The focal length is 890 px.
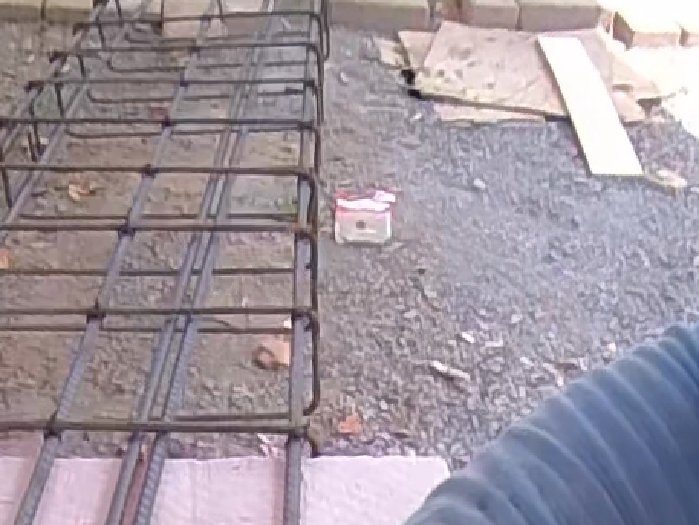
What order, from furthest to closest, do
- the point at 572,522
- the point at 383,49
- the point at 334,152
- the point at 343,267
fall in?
the point at 383,49 > the point at 334,152 > the point at 343,267 > the point at 572,522

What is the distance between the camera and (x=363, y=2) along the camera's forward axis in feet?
5.761

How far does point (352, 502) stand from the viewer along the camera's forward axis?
570 millimetres

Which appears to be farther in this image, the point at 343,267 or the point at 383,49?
the point at 383,49

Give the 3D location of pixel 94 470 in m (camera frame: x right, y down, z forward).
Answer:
(-0.166, 0.135, 0.580)

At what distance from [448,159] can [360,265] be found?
29.3 cm

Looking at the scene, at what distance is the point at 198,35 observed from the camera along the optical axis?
137.0 centimetres

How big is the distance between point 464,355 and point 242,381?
9.76 inches

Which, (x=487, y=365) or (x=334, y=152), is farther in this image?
(x=334, y=152)

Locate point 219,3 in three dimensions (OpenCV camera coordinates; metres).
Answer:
(-0.195, -0.389, 1.335)

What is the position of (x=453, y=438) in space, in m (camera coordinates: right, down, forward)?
(0.104, 0.175, 0.888)

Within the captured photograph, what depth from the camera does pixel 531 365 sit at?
987 millimetres

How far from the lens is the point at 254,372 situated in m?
0.952

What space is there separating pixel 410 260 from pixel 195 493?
60.6cm

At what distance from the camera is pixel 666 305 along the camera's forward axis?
1102 millimetres

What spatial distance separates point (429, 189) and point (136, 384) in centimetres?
52.7

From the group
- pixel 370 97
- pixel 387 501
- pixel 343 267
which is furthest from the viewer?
pixel 370 97

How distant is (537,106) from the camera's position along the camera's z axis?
4.974 feet

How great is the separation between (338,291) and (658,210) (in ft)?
1.675

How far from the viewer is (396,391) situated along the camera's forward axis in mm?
939

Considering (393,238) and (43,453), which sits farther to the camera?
(393,238)

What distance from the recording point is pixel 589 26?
1.814 meters

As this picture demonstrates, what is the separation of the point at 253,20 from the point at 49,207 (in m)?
0.395
